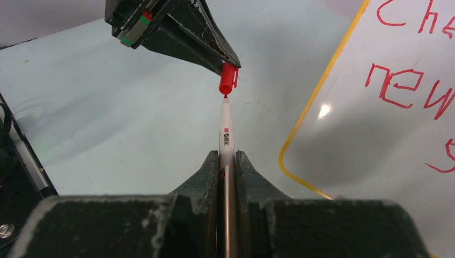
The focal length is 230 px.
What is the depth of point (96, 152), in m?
0.315
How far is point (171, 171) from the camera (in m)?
0.313
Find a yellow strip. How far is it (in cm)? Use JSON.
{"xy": [302, 182], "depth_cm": 30.0}
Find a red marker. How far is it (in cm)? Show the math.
Position in the image: (229, 73)
Edges: (226, 94), (231, 65)
Span in the image = √((231 − 226)² + (94 − 65)²) = 29 px
True span ≈ 2.7 cm
Distance from the camera = focal length × true span / span in the image = 230 × 2.7 / 29 = 21.4 cm
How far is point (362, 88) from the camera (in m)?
0.267
